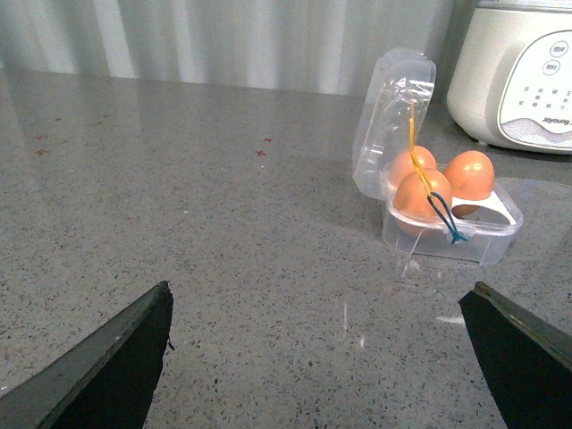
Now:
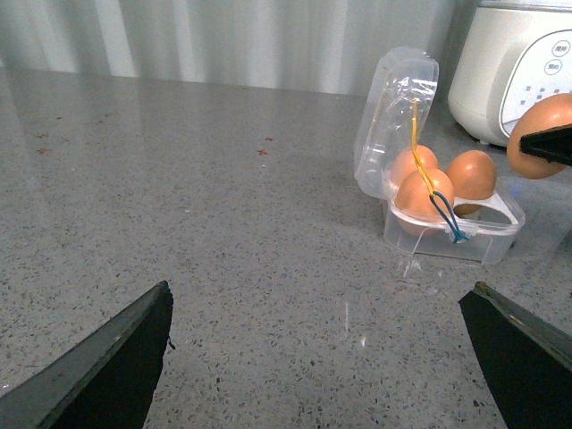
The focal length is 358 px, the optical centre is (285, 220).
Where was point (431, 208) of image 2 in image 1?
[429, 209]
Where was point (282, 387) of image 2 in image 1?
[280, 388]
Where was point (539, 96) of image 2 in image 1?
[537, 97]
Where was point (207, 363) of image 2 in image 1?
[205, 364]
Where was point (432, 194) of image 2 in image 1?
[429, 195]
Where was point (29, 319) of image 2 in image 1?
[28, 320]
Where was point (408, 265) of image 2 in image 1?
[407, 266]
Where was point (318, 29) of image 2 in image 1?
[317, 29]
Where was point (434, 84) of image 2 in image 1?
[431, 85]
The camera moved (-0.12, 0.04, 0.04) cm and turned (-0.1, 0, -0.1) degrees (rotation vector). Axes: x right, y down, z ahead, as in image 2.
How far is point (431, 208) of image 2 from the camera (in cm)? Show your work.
Same point in image 1: (429, 209)
Lens distortion: small
With the camera's turn undone = (429, 209) rotated by (0.1, 0, 0.1) degrees = (429, 209)
Disparity in x = 429 − 431 = -2 px, too small to triangulate
Depth by eye ≈ 26.3 cm
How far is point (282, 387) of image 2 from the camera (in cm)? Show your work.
Same point in image 1: (280, 388)
Lens distortion: small
With the camera's turn undone = (280, 388) rotated by (0.1, 0, 0.1) degrees = (280, 387)
Disparity in x = 280 − 282 = -2 px, too small to triangulate
Depth by eye ≈ 18.2 cm
